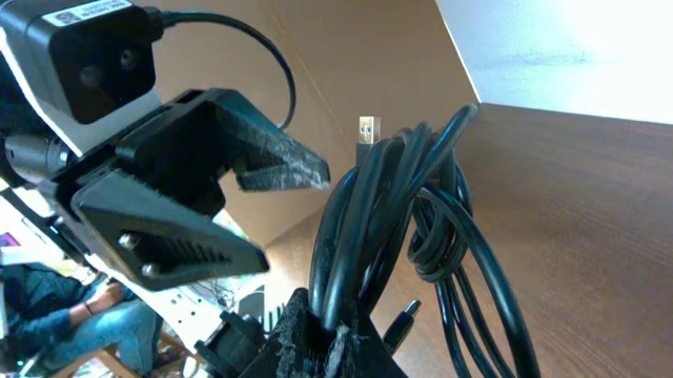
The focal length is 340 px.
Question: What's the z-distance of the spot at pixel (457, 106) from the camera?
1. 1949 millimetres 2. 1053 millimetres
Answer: 2

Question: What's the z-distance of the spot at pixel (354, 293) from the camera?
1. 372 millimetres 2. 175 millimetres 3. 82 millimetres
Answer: 3

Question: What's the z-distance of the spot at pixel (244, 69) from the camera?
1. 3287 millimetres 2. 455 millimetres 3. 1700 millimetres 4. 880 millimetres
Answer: 4

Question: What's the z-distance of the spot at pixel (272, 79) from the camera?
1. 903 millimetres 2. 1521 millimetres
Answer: 1

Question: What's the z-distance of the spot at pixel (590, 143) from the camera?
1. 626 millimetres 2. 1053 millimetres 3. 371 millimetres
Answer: 1

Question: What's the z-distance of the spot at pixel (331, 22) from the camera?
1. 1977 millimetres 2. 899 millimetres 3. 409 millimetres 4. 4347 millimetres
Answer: 2

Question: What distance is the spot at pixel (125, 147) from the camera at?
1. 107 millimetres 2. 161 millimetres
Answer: 2

